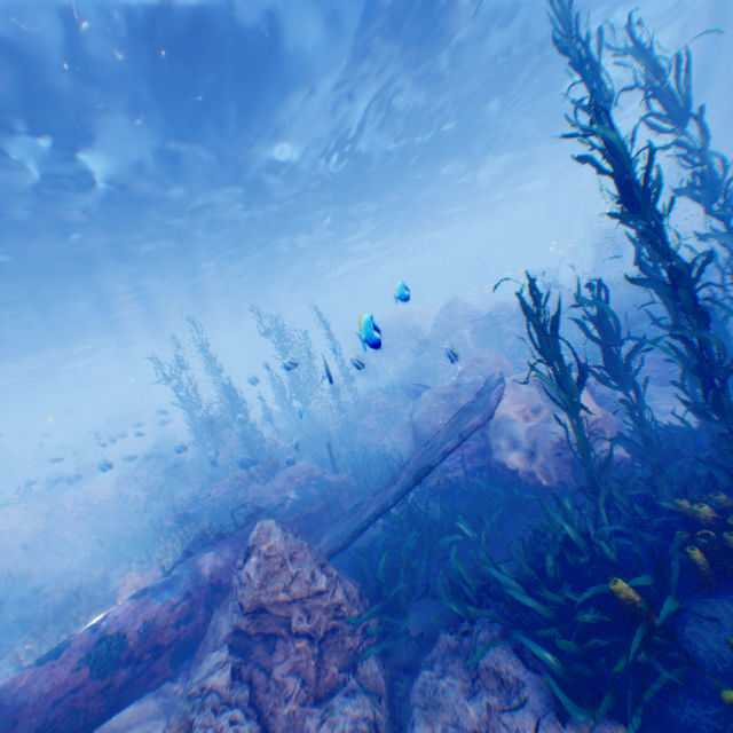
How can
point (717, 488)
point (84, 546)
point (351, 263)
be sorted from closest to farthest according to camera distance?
point (717, 488) → point (84, 546) → point (351, 263)

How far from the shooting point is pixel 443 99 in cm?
1617

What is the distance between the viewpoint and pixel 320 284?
1843 inches

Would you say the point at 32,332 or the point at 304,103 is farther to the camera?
the point at 32,332

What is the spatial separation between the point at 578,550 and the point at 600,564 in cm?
47

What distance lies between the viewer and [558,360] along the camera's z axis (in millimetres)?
5090

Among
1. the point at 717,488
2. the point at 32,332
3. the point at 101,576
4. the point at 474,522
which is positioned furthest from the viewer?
the point at 32,332

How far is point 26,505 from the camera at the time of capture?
58.6 ft

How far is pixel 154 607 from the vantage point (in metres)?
5.84

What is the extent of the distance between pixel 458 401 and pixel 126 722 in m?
10.0

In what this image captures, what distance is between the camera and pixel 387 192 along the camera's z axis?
2467cm

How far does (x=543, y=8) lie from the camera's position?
13055 mm

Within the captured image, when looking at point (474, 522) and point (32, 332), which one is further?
point (32, 332)

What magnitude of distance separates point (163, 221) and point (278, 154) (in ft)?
20.4

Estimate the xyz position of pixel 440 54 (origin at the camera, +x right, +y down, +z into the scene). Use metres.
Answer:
(2.66, -11.25, 13.21)

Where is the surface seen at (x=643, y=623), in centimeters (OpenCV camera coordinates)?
(268, 249, 355)

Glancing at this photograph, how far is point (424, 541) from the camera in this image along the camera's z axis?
21.5ft

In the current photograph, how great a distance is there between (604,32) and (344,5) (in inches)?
544

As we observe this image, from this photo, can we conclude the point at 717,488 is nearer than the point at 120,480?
Yes

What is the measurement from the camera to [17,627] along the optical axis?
1110 centimetres

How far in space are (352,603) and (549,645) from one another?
9.21 ft

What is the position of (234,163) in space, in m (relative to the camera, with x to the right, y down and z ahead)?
(-5.25, -8.07, 14.55)

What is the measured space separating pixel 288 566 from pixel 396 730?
2.33 meters
